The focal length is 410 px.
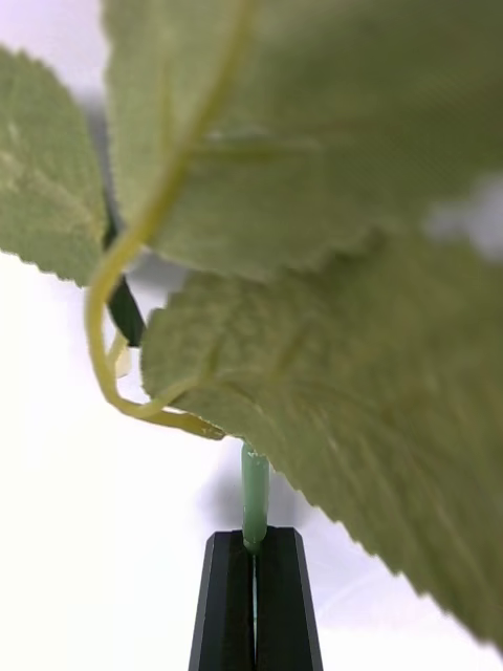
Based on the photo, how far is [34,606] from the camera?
144 millimetres
